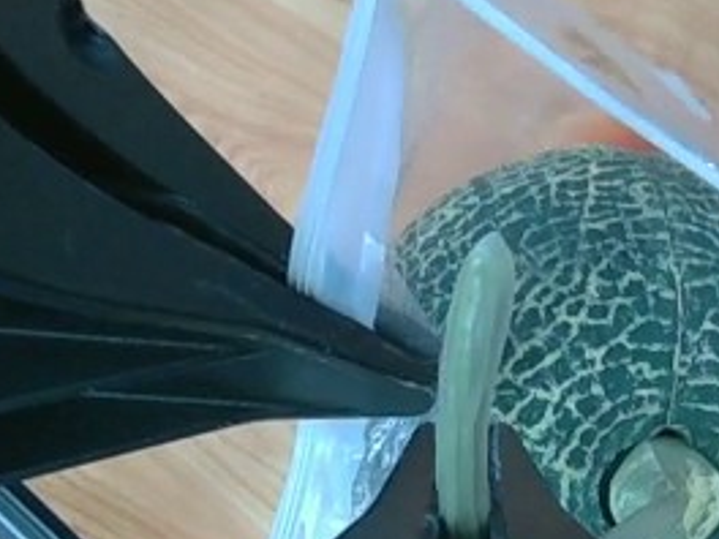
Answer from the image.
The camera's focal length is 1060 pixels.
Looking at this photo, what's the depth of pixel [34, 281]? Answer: 4.5 inches
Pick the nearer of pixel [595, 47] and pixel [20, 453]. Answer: pixel [20, 453]
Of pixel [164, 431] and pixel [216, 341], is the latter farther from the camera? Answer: no
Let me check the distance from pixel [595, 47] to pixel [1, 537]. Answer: 12.6 inches
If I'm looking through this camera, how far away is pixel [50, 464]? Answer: 6.5 inches
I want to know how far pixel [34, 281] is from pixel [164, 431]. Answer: 2.3 inches
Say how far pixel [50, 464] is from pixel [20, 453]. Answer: 0.2 inches
